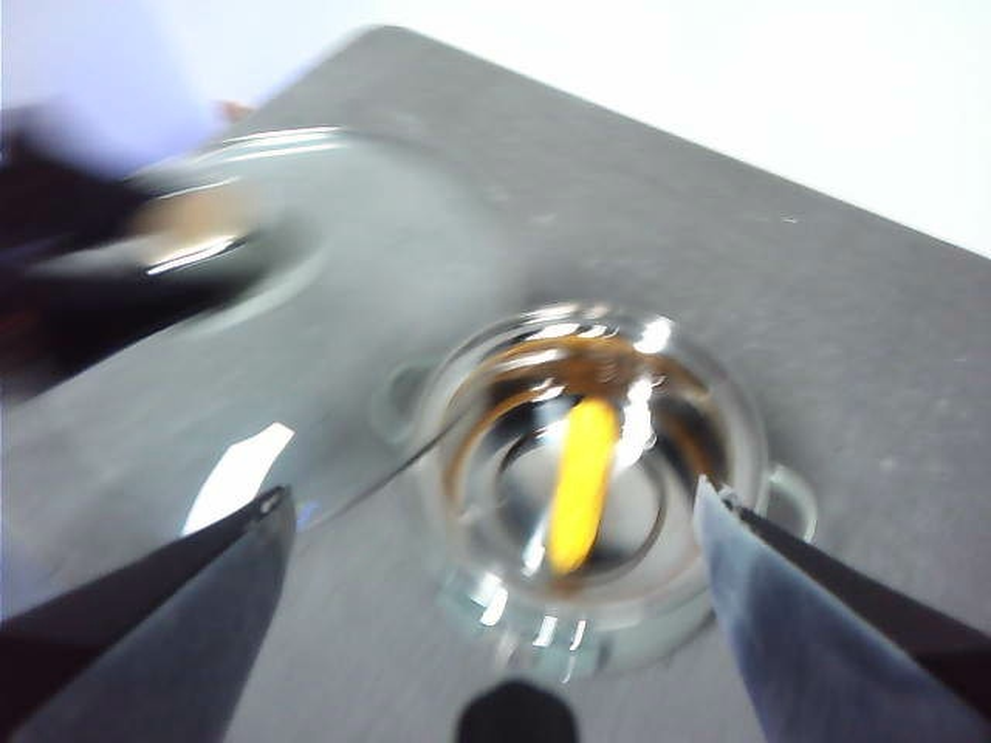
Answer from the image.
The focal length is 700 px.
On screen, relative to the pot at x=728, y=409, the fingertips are lower.
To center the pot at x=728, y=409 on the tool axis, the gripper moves 15 centimeters right and 12 centimeters down.
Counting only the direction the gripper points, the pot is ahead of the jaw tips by 32 centimeters.
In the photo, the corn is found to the right of the gripper.
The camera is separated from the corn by 50 centimeters.
